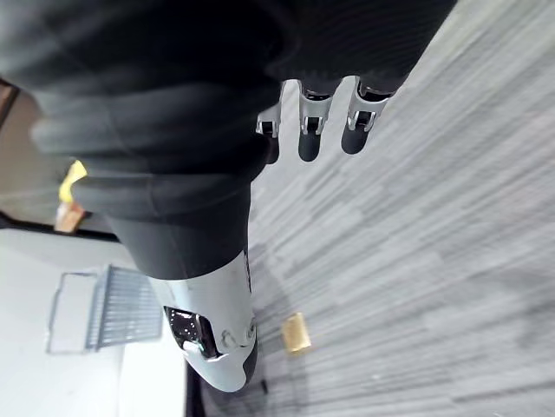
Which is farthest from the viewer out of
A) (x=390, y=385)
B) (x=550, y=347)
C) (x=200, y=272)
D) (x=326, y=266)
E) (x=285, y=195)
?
(x=285, y=195)

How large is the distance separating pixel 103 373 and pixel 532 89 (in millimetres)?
1788

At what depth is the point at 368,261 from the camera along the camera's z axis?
2.341ft

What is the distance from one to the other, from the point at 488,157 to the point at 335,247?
429mm

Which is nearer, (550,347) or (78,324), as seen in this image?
(550,347)

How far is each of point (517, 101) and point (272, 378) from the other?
1.010m

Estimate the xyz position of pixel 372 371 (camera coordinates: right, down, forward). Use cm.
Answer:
(25.4, 38.0, 64.9)

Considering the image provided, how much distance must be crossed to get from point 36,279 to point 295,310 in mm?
1291

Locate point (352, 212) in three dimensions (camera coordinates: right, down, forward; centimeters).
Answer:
(24.8, -1.6, 78.9)

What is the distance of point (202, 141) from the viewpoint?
5.3 centimetres

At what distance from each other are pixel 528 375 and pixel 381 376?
0.283 m

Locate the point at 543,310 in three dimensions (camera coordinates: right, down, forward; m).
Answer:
(0.466, 0.158, 0.437)

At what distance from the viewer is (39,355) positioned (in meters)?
1.131

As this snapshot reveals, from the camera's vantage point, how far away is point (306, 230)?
927mm

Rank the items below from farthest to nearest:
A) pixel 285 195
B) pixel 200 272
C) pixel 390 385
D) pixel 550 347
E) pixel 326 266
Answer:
pixel 285 195, pixel 326 266, pixel 390 385, pixel 550 347, pixel 200 272

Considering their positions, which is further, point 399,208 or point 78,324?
point 78,324

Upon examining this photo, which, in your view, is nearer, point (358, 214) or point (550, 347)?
point (550, 347)

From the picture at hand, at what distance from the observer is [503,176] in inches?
20.45

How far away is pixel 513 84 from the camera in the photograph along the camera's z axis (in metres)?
0.533

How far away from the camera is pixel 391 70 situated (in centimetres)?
6.7

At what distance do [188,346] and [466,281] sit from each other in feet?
2.043

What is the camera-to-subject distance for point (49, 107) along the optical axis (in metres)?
0.050

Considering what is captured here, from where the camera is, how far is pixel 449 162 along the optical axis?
0.603 m
